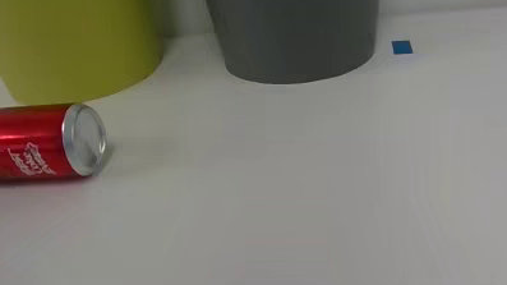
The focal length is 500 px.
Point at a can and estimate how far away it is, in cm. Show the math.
Position in the image: (70, 138)
Endpoints: (51, 106), (54, 178)
Apparent size = sqrt((54 - 51)**2 + (178 - 106)**2) = 72 px
True size ~ 4.9 cm
Depth = focal length * true size / apparent size = 500 * 4.9 / 72 = 34.0 cm
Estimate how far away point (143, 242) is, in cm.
30.0
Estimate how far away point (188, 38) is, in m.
0.60
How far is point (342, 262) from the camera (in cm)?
27.0
